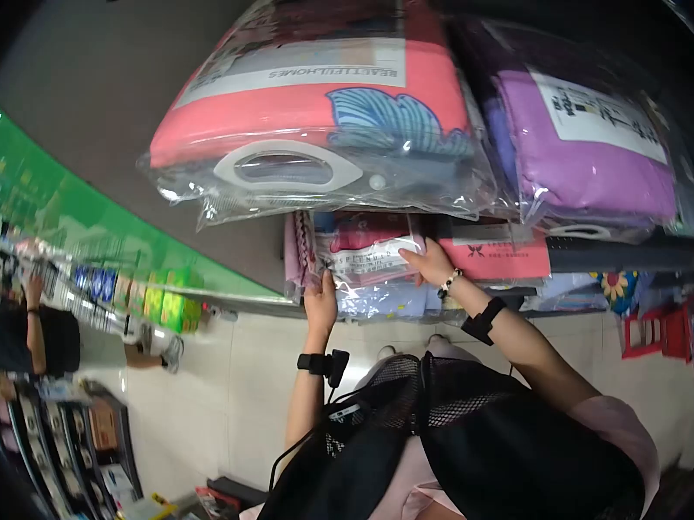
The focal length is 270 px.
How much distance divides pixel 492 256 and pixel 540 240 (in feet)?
0.444

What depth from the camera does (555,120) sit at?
0.529 ft

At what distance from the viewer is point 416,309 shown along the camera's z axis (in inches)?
32.87

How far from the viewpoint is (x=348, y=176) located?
17.4 cm

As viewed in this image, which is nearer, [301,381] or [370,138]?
[370,138]

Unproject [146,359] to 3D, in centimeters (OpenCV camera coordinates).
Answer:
(-115.2, 56.6, 113.0)

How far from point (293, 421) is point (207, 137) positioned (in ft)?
1.298

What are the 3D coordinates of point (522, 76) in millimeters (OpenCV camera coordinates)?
(173, -185, 175)

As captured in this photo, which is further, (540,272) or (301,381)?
(540,272)

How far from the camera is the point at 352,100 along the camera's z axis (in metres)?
0.154

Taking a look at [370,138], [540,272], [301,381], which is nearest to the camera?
[370,138]

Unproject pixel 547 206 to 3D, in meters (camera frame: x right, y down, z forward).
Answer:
(0.176, -0.047, 0.183)

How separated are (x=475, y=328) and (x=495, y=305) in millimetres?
62

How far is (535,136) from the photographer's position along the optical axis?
171mm

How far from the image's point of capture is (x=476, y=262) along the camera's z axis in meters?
0.497

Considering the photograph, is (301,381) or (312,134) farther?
(301,381)

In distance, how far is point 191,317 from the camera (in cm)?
118.9

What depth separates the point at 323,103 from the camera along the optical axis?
0.511 feet

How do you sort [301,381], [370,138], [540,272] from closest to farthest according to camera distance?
[370,138] → [301,381] → [540,272]

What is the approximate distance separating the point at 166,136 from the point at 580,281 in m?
1.132

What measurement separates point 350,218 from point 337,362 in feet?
0.937

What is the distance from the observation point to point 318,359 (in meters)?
0.414

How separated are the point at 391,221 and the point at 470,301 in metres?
0.209
